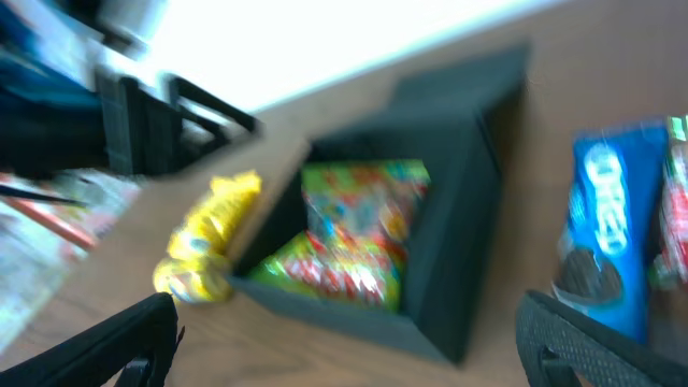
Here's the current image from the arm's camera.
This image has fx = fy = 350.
does the tool need to go right to center on the blue packet located at 600,281
A) Yes
B) No
A
With respect to the gripper, is the yellow packet located at 199,240 located on the left or on the right?
A) left
B) right
A
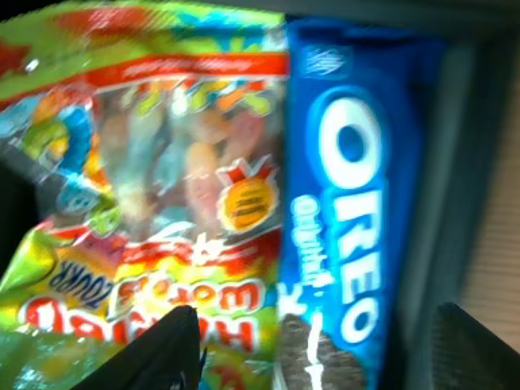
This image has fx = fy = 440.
does the tool need to go right to center on the blue packet located at 362,77
A) No
B) Yes
B
With respect to the gripper, is the green packet located at 116,95 located on the left or on the right?
A) right
B) left
B
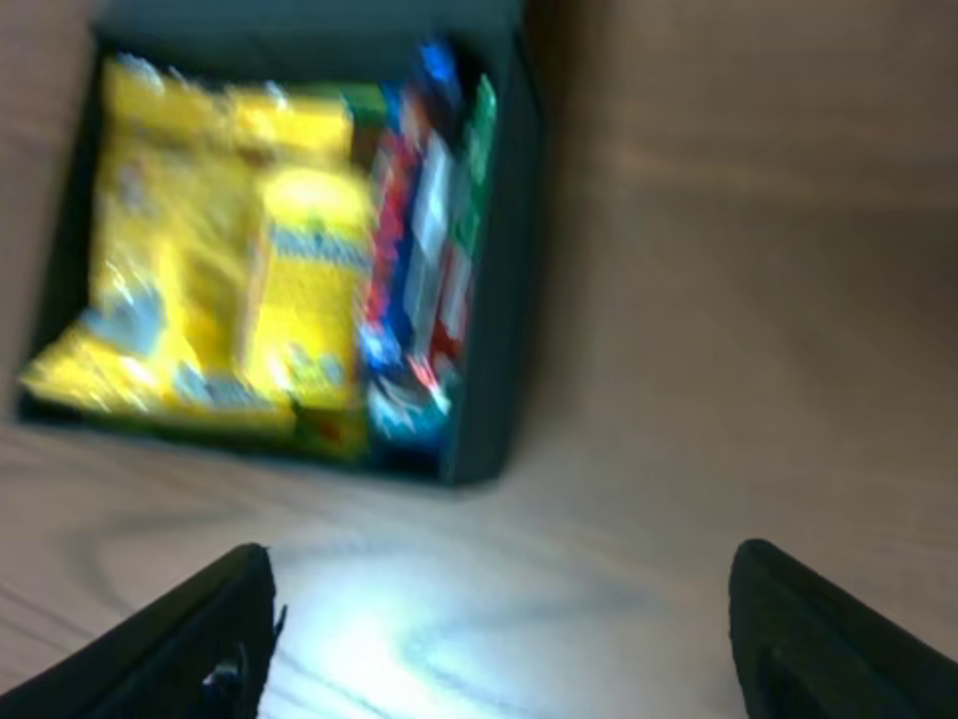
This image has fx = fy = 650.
does the tool need to go right to center on the yellow packet located at 314,246
A) No
B) Yes
A
